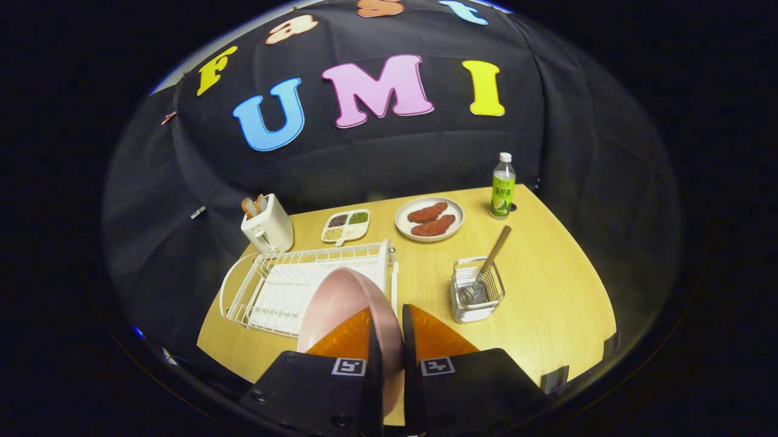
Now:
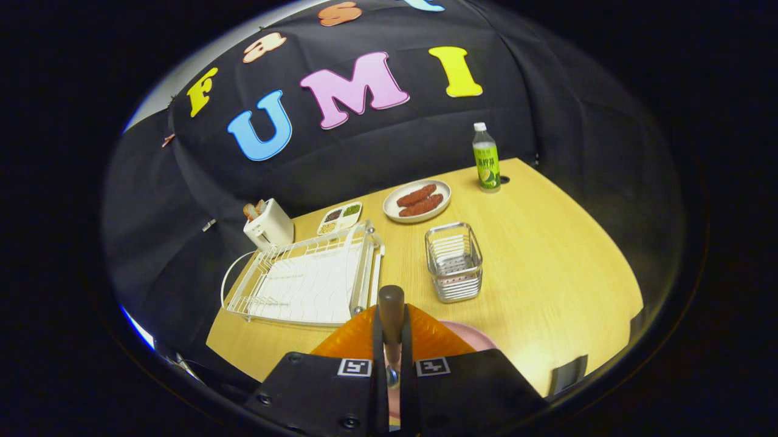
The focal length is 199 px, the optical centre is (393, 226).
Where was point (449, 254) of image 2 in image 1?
[465, 280]
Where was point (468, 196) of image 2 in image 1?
[478, 220]
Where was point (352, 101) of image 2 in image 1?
[374, 102]
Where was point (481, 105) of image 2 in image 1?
[500, 126]
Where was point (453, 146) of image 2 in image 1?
[465, 164]
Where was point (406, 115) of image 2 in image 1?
[426, 126]
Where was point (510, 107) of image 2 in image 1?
[525, 131]
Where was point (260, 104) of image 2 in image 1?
[274, 90]
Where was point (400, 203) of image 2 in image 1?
[411, 218]
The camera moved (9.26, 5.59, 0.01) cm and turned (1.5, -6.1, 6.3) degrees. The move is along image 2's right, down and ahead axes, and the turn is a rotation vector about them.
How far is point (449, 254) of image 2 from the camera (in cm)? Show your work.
In image 1: (465, 280)
Lens distortion: too large to triangulate
Estimated depth ≈ 33.8 cm
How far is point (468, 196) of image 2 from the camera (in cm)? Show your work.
In image 1: (478, 220)
Lens distortion: small
Corrected for the turn = (478, 220) rotated by (-1.5, 6.1, -6.3) degrees = (503, 214)
Disparity in x = 503 - 468 = 35 px
Pixels from centre = 503 - 393 = 110 px
Depth = (focal length × move right - pixels from centre × move ahead) / disparity = (199 × 9.26 - 110 × 0.01) / 35 = (1842.74 - 1.1) / 35 = 1841.64 / 35 = 52.6 cm
